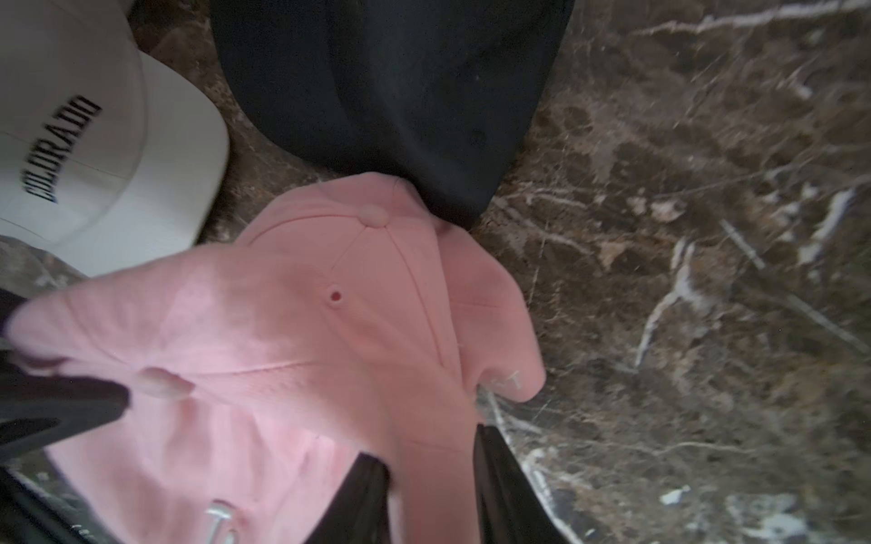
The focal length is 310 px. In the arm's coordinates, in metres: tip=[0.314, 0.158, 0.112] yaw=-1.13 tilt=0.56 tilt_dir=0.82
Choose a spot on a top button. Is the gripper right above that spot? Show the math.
Top button: pixel (373, 216)
Going straight down, the gripper lands at: (472, 365)
Gap right in the picture ≈ -0.040 m
Gap up in the picture ≈ 0.077 m
Picture right, in the arm's axes = (cos(yaw), sin(yaw)) = (cos(-1.13), sin(-1.13)) = (0.427, -0.904)
Picture up, in the arm's axes = (-sin(yaw), cos(yaw)) = (0.904, 0.427)
Move = gap right × picture right + gap up × picture up = -0.040 × (0.427, -0.904) + 0.077 × (0.904, 0.427) = (0.053, 0.069) m
Target = tip + move = (0.314, 0.158) + (0.053, 0.069) = (0.367, 0.227) m
Distance to move = √(0.053² + 0.069²) = 0.087 m
Lined up (within 0.02 m)? 0.087 ≥ 0.02, so no
